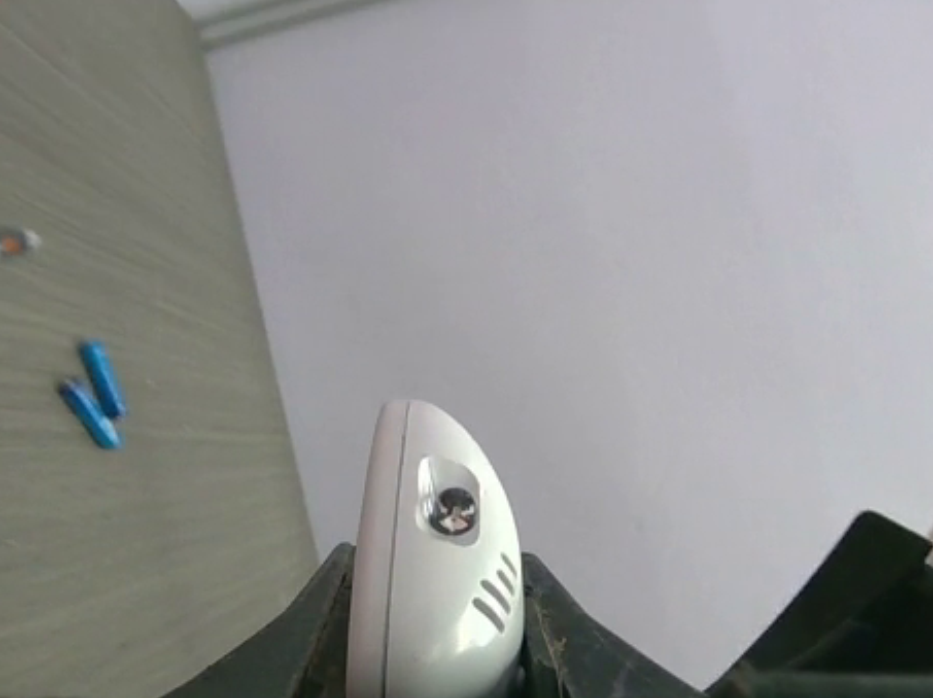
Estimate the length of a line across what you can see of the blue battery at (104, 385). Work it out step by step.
Physical span ≈ 4.3 cm
Edges: (88, 340), (116, 419)
Span in the image = sqrt((116 - 88)^2 + (419 - 340)^2) = 84 px
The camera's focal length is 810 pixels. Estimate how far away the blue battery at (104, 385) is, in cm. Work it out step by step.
Depth = focal length * physical span / span in the image = 810 * 4.3 / 84 = 41.5 cm
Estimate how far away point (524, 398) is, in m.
0.789
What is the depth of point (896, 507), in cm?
76.7
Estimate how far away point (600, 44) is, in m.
0.777
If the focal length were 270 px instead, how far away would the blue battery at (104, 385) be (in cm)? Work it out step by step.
Depth = focal length * physical span / span in the image = 270 * 4.3 / 84 = 13.8 cm
